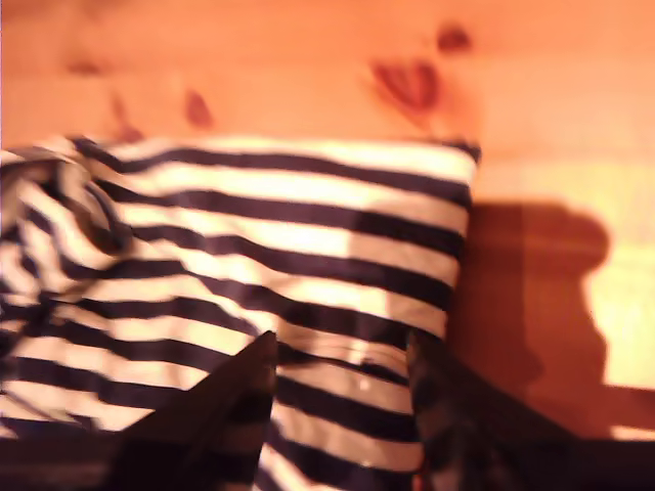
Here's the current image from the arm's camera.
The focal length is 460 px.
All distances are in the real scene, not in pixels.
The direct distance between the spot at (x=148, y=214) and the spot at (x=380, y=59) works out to 14.3 centimetres.
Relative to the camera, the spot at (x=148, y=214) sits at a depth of 24.4 centimetres.
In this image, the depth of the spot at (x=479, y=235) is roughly 20.4 centimetres.
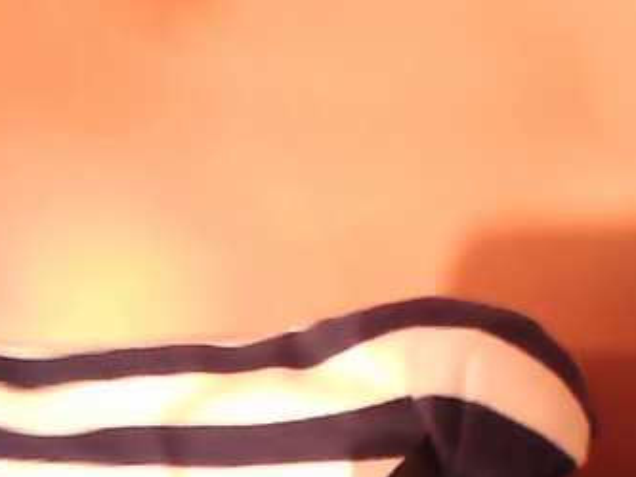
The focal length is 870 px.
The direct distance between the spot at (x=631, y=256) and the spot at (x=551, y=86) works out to 4.6 centimetres.
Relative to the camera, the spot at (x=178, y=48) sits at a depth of 25.9 centimetres.
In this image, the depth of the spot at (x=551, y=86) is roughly 20.2 centimetres.
